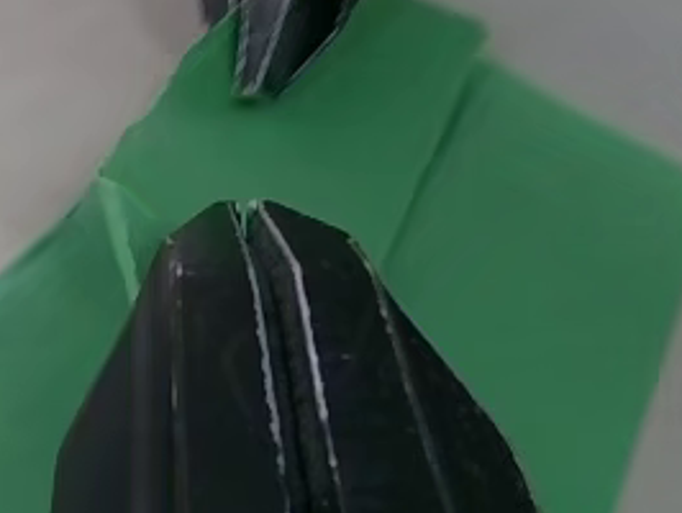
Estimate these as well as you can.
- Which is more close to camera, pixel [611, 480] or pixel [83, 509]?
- pixel [83, 509]
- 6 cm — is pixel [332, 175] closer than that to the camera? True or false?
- false
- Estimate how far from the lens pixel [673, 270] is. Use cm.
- 14.9 cm
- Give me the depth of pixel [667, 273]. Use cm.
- 14.9 cm
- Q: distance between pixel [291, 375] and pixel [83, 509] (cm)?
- 1.6 cm
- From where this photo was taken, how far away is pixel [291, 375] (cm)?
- 6.7 cm
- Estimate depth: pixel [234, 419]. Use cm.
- 6.4 cm
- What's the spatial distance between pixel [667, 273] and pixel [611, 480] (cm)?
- 3.5 cm
